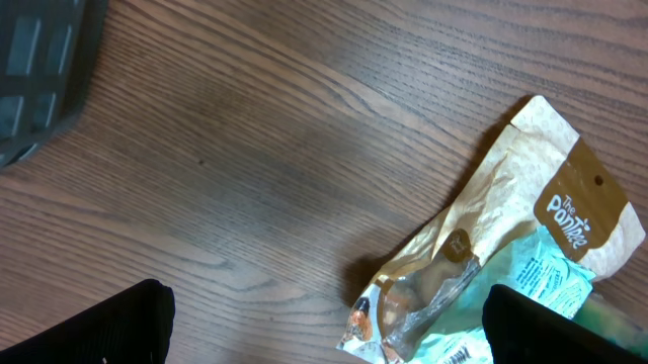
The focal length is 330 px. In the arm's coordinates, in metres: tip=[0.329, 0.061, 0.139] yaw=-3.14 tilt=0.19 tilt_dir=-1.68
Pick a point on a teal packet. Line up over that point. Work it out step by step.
Teal packet: pixel (530, 267)
Going straight down, the gripper lands at: (319, 176)
Error right in the picture ≈ 0.128 m
Error up in the picture ≈ -0.043 m
Picture right, in the arm's axes = (cos(yaw), sin(yaw)) = (cos(-3.14), sin(-3.14)) = (-1.000, -0.002)
Picture up, in the arm's axes = (-sin(yaw), cos(yaw)) = (0.002, -1.000)
Move = error right * picture right + error up * picture up = 0.128 * (-1.000, -0.002) + (-0.043) * (0.002, -1.000) = (-0.128, 0.043) m
Goal = tip + move = (0.329, 0.061) + (-0.128, 0.043) = (0.201, 0.104) m
Length of the move = sqrt((-0.128)^2 + 0.043^2) = 0.135 m
Lined up to begin with (within 0.02 m)? 0.135 >= 0.02, so no
